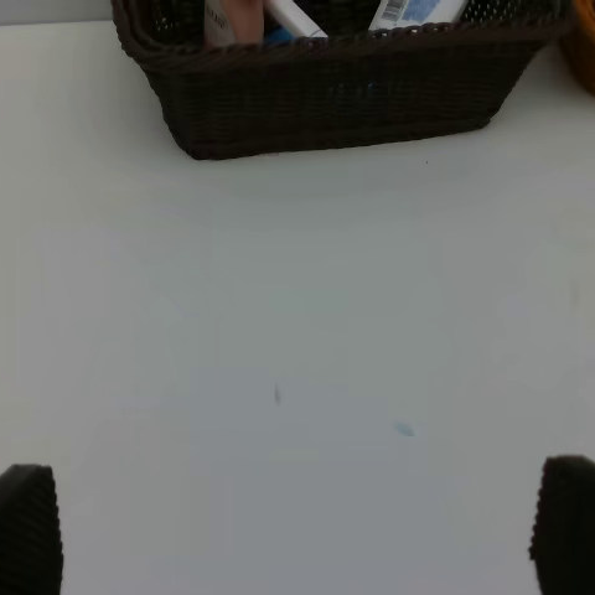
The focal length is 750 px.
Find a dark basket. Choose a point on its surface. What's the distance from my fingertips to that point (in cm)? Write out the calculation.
Where the fingertips would meet: pixel (296, 485), depth ≈ 12.4 cm
Dark basket: pixel (337, 87), depth ≈ 46.5 cm
Forward = object depth − fingertip depth = 46.5 − 12.4 = 34.1 cm
Right of the fingertips ≈ 3.5 cm
Down from the fingertips ≈ -16.3 cm
Distance = √(forward² + right² + down²) = √(34.1² + 3.5² + (-16.3)²) = 38.0 cm
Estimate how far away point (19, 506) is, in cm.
10.7
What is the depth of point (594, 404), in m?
0.42
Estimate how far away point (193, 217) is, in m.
0.50
